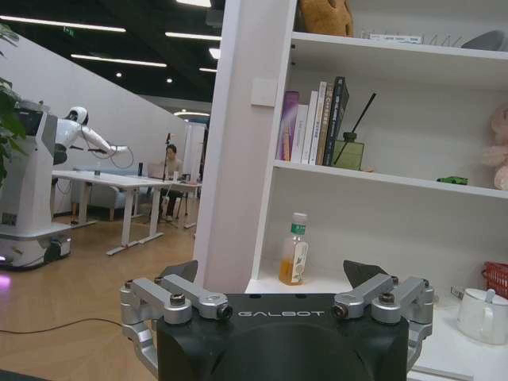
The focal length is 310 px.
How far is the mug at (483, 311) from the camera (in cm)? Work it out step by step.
Actual span: about 11.4 cm
Edge pixels: (482, 341), (484, 290)
Span in pixels = sqrt((484 - 482)^2 + (341 - 290)^2) = 51 px
Distance = focal length * actual span / span in pixels = 310 * 11.4 / 51 = 69.3 cm
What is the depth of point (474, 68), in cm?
83.9
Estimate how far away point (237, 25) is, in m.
1.075
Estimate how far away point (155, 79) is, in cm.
628.3
